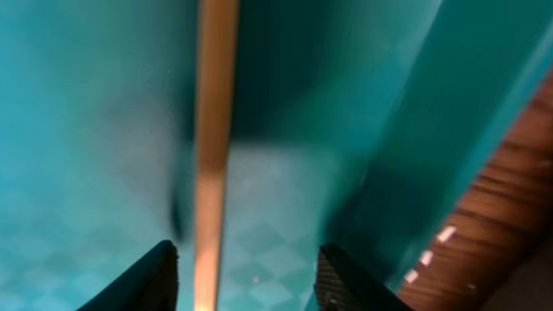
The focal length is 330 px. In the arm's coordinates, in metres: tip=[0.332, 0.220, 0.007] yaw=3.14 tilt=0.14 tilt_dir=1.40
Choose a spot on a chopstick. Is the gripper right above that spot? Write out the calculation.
Chopstick: pixel (212, 111)
Going straight down, the gripper lands at: (245, 237)
Error right in the picture: about -0.008 m
Error up in the picture: about 0.045 m
Picture right, in the arm's axes = (cos(yaw), sin(yaw)) = (cos(3.14), sin(3.14)) = (-1.000, 0.002)
Picture up, in the arm's axes = (-sin(yaw), cos(yaw)) = (-0.002, -1.000)
Move = error right * picture right + error up * picture up = -0.008 * (-1.000, 0.002) + 0.045 * (-0.002, -1.000) = (0.008, -0.045) m
New position = tip + move = (0.332, 0.220) + (0.008, -0.045) = (0.340, 0.175) m
Length of the move = sqrt(0.008^2 + (-0.045)^2) = 0.046 m
Lined up (within 0.02 m)? 0.046 >= 0.02, so no
